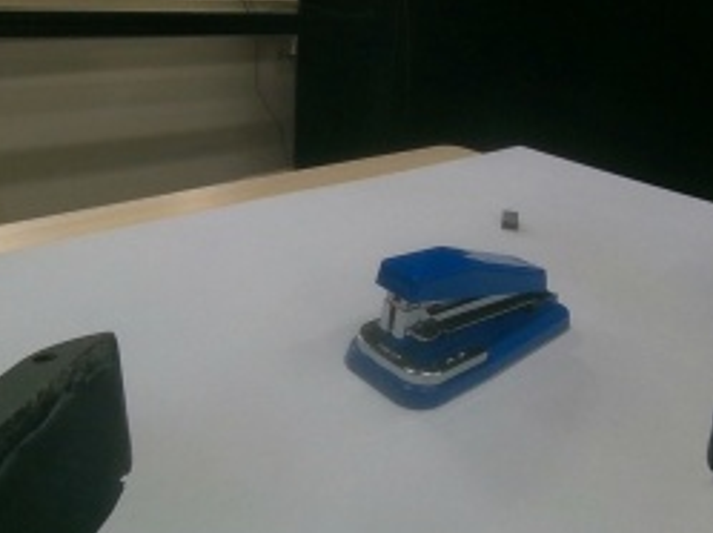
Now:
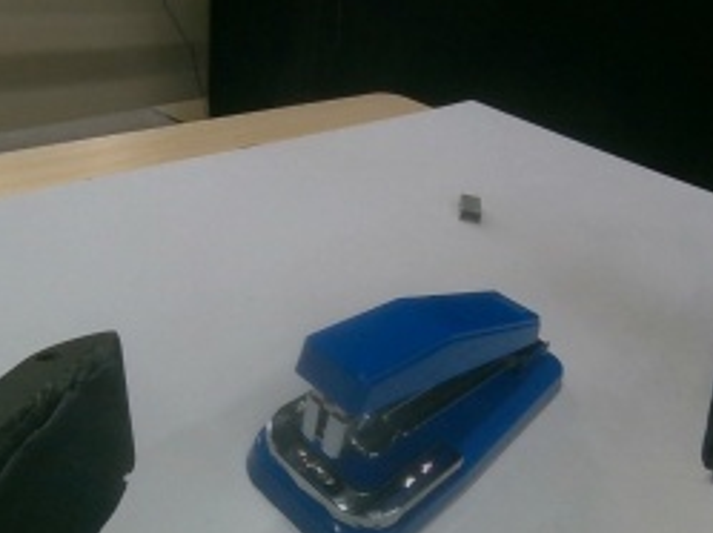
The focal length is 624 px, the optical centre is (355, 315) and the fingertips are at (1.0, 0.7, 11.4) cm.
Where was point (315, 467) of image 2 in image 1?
[388, 351]
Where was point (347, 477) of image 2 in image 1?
[409, 355]
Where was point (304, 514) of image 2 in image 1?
[382, 380]
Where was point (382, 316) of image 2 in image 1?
[428, 254]
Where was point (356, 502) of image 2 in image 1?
[415, 368]
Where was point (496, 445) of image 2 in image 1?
[515, 352]
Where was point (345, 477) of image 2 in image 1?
[407, 355]
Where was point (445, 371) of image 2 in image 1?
[473, 288]
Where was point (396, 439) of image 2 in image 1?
[441, 333]
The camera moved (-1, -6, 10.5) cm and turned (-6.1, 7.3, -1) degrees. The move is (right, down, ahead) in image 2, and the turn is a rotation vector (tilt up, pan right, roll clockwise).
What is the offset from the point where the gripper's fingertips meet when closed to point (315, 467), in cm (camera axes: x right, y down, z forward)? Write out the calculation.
In image 1: (388, 351)
Lens distortion: small
Without the rotation = (388, 351) rotated by (6.1, -7.3, 1) degrees = (308, 284)
Disparity in y = 284 - 467 = -183 px
Pixels from centre = 284 - 315 = -31 px
Depth = (focal length · move down - pixels from centre · move ahead) / disparity = (624 · (-6) - (-31) · 10.5) / (-183) = (-3744 - (-325.5)) / (-183) = -3418.5 / (-183) = 18.7 cm
Right of the camera = (x - centre x) · depth / focal length = (315 - 355) · 18.7 / 624 = -1.2 cm
Down from the camera = (y - centre y) · depth / focal length = (467 - 315) · 18.7 / 624 = 4.6 cm
From the fingertips = (right, down, depth) - fingertips = (-1.2, 4.6, 18.7) - (1.0, 0.7, 11.4) = (-2.2, 3.9, 7.3) cm
Would closing now pinch that exact spot? no
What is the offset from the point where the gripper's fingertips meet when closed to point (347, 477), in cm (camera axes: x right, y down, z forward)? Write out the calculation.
In image 1: (409, 355)
Lens distortion: small
Without the rotation = (409, 355) rotated by (6.1, -7.3, 1) degrees = (329, 289)
Disparity in y = 289 - 477 = -188 px
Pixels from centre = 289 - 315 = -26 px
Depth = (focal length · move down - pixels from centre · move ahead) / disparity = (624 · (-6) - (-26) · 10.5) / (-188) = (-3744 - (-273)) / (-188) = -3471 / (-188) = 18.5 cm
Right of the camera = (x - centre x) · depth / focal length = (347 - 355) · 18.5 / 624 = -0.2 cm
Down from the camera = (y - centre y) · depth / focal length = (477 - 315) · 18.5 / 624 = 4.8 cm
From the fingertips = (right, down, depth) - fingertips = (-0.2, 4.8, 18.5) - (1.0, 0.7, 11.4) = (-1.2, 4.1, 7.1) cm
Would closing now pinch that exact spot? no
